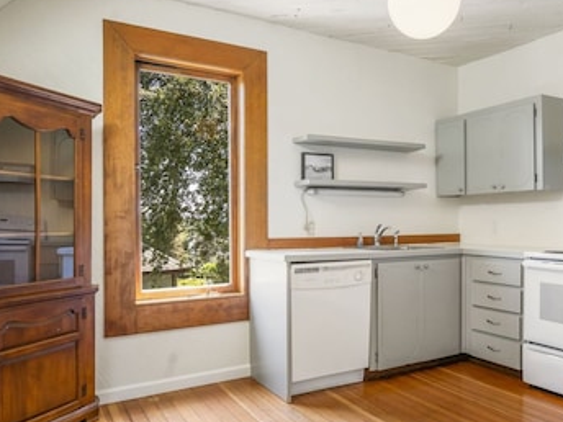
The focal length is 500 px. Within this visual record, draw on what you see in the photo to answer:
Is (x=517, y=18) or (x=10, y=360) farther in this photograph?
(x=517, y=18)

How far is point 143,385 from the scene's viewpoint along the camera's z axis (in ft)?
10.8

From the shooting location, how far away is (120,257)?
10.8ft

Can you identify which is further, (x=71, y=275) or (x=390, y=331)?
(x=390, y=331)

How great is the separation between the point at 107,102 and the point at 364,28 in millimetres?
1958

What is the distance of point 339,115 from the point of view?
13.5ft

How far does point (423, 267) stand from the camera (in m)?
3.64

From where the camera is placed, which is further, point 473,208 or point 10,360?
point 473,208

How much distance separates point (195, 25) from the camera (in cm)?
364

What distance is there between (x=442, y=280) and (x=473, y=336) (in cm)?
51

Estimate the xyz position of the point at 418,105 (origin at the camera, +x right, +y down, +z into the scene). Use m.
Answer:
(1.25, -0.95, 4.52)

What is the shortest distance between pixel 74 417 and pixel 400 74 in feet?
11.8

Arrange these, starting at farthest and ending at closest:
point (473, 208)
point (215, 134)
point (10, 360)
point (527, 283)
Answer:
point (473, 208) → point (215, 134) → point (527, 283) → point (10, 360)

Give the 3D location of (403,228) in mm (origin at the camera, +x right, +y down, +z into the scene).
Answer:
(1097, 158, 4374)

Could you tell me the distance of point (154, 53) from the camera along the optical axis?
11.5ft

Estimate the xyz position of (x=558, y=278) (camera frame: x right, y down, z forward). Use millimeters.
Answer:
(1763, 430, 2987)

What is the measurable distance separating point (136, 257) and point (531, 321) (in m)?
2.66

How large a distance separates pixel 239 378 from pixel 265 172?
1.52 m

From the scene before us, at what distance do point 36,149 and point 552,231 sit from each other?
3602 millimetres

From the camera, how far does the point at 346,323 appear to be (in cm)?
330

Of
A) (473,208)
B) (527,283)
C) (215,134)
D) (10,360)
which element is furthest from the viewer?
(473,208)

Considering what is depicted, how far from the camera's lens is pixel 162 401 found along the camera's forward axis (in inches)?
126

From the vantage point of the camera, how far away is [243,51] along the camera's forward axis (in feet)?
12.3
